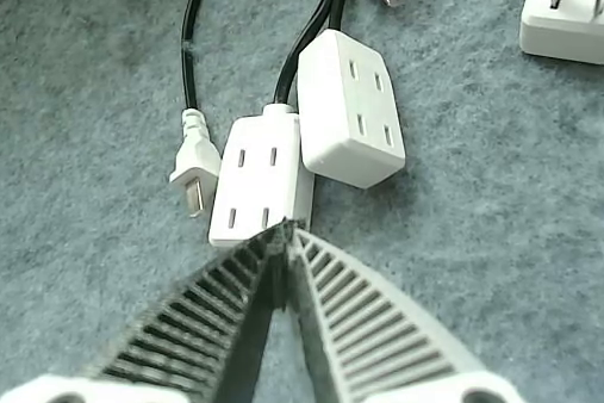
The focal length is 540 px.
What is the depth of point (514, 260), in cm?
15.8
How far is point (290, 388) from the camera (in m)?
0.17
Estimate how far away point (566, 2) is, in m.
0.16
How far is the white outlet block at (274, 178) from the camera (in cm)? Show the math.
Physical span ≈ 3.3 cm
Opposite edges: (219, 170), (312, 184)
Apparent span = sqrt((312 - 219)^2 + (184 - 170)^2) = 94 px
Distance from the camera = focal length * physical span / apparent span = 540 * 3.3 / 94 = 19.0 cm
